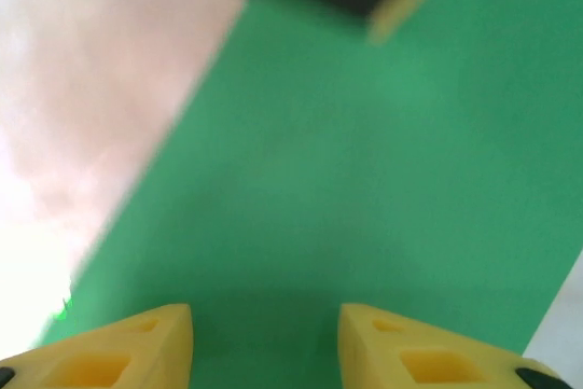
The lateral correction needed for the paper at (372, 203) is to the right.
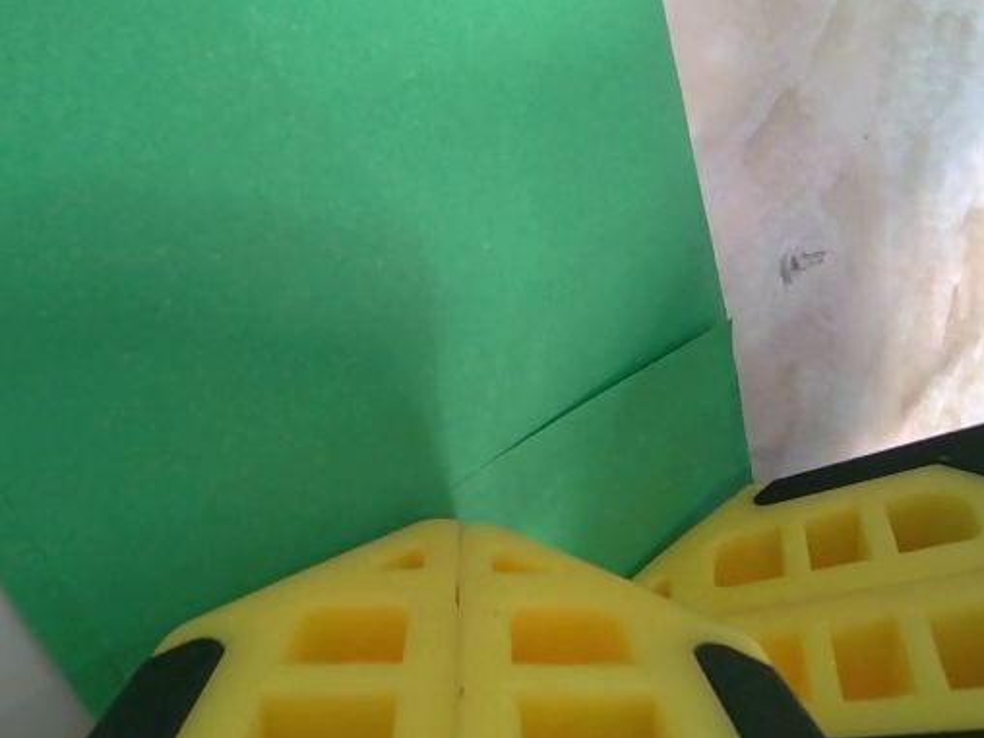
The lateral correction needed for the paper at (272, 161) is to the left.
